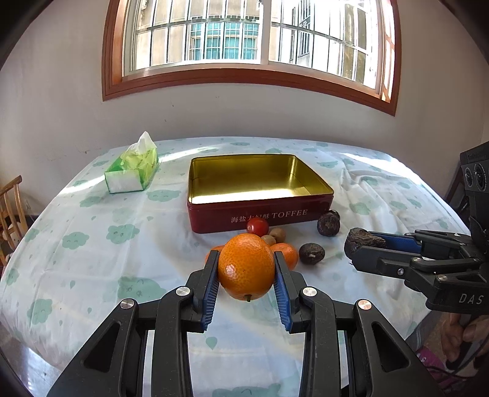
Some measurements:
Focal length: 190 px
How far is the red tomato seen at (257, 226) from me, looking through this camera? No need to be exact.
Around 26cm.
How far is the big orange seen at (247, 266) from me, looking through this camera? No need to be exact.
Around 10cm.
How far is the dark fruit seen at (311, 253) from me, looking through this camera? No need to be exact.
Around 22cm.
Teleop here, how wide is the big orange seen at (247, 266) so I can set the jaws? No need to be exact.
That'd be about 3cm.
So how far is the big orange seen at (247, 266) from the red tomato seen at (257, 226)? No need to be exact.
About 16cm.
